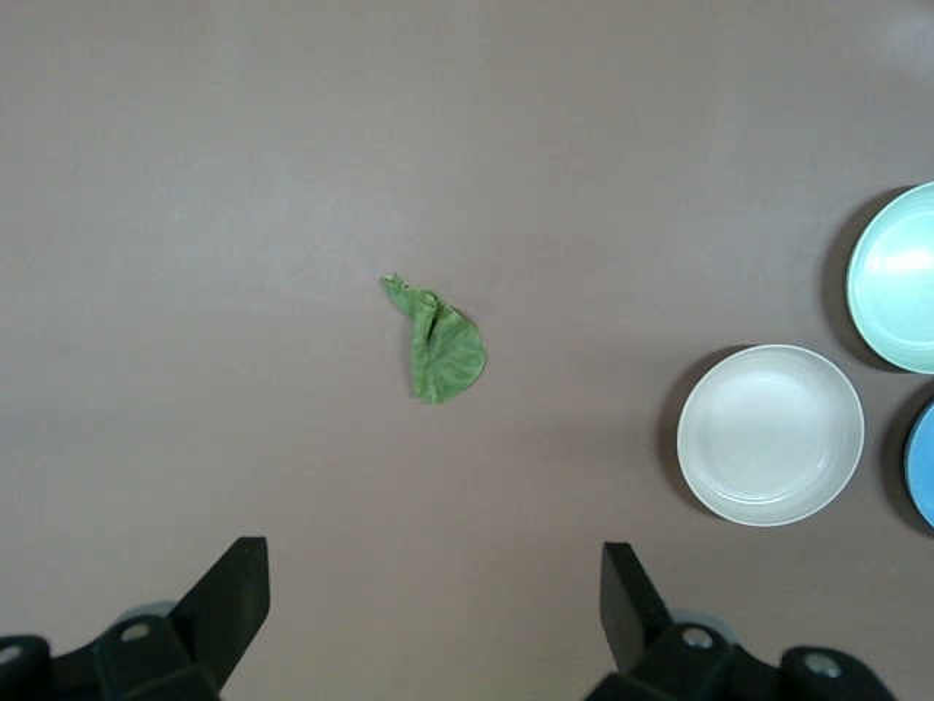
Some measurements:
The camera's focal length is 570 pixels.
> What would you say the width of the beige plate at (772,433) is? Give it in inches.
7.8 inches
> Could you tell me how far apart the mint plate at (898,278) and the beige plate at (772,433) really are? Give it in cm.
20.5 centimetres
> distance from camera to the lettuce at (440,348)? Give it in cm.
60.4 centimetres
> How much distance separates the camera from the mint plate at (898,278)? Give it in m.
0.587 metres
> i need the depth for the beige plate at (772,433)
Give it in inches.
24.2 inches
